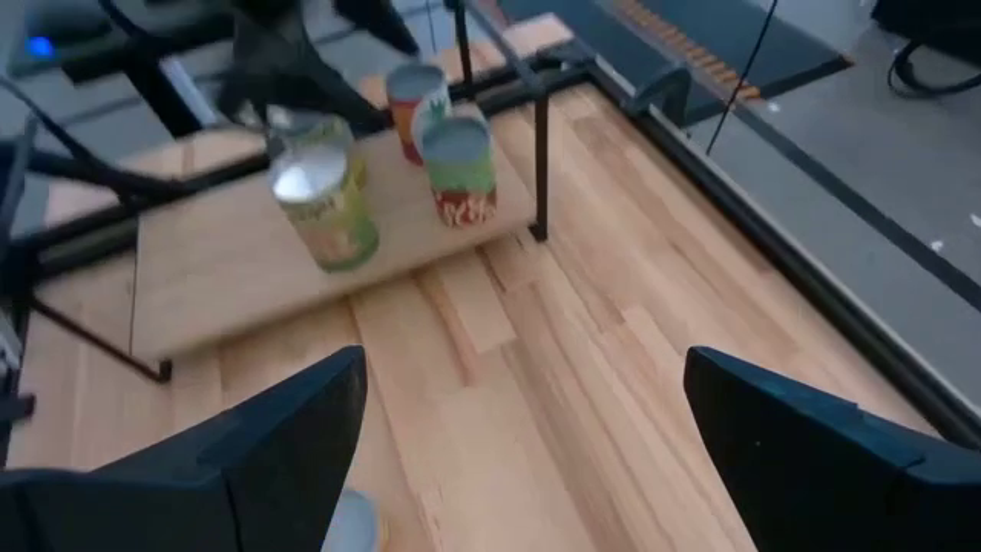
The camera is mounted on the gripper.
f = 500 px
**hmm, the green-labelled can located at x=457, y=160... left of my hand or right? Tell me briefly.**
From what I can see, left.

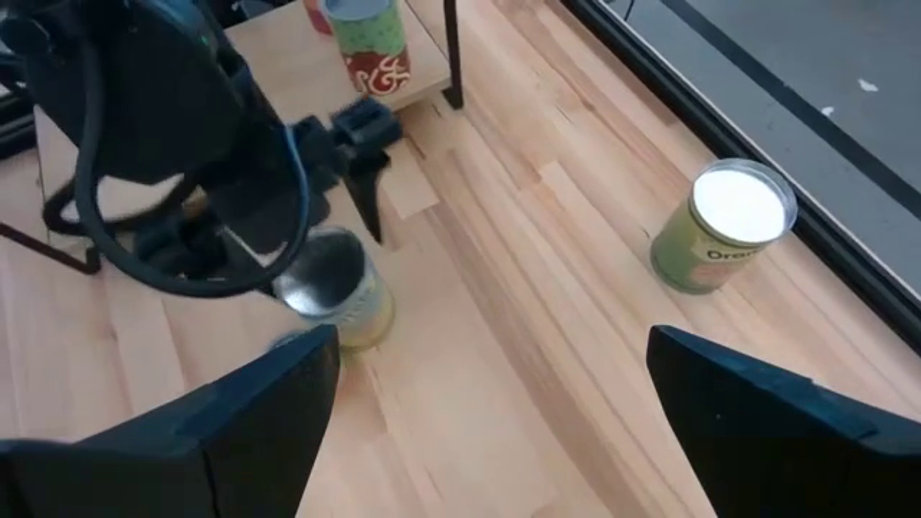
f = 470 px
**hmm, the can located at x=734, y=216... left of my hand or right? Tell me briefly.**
From what I can see, right.

